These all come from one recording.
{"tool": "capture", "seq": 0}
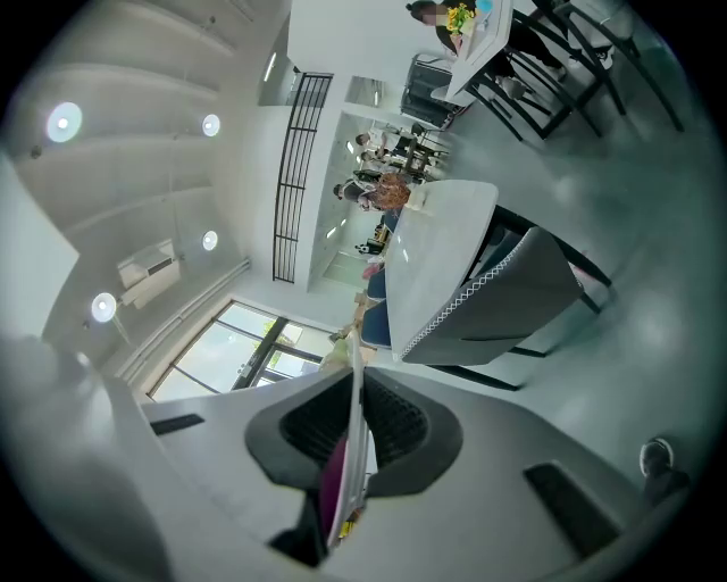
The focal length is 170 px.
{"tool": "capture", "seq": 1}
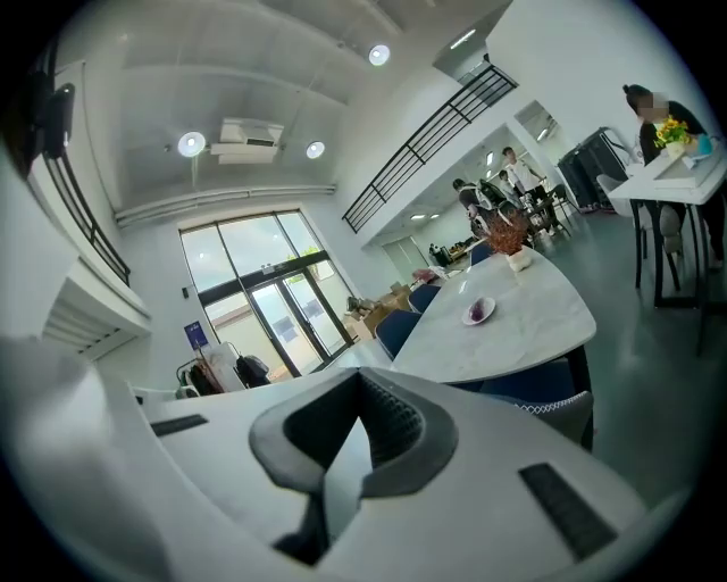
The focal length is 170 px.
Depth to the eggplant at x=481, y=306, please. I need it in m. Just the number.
0.59
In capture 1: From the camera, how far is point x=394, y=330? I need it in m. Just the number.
0.98
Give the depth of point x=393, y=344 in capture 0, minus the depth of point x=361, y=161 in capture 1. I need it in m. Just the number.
-4.01
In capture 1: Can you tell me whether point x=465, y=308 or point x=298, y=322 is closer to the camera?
point x=465, y=308
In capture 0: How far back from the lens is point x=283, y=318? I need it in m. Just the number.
4.88
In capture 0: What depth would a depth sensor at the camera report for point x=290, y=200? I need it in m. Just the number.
4.39
